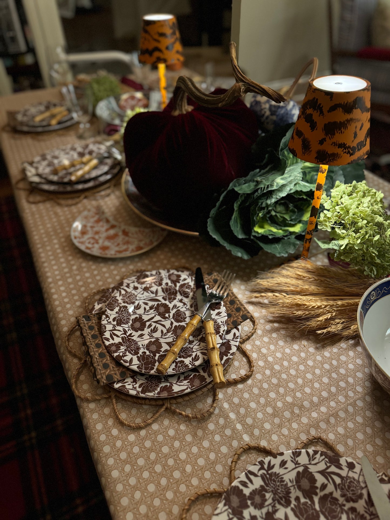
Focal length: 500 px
In terms of distance to the camera, between the floral plate on placemat in foreground at pixel x=178, y=379 and the spot at x=171, y=153 the larger belongs to the spot at x=171, y=153.
The z-distance from the camera to the green floral arrangement at pixel x=271, y=199 is 1.09 m.
Of the two, the burgundy velvet pumpkin and the round rattan charger at pixel x=155, y=401, the one nearest the camera is the round rattan charger.
The distance between the camera and the cordless table lamp at pixel x=331, y=130 comes out to 0.91 m.
From the viewpoint of this photo, the spot at x=294, y=287 is 1.06 m away.
The Euclidean distance from the round rattan charger at pixel x=155, y=401 to the green floral arrangement at pixel x=271, y=199 measures 0.50 m.
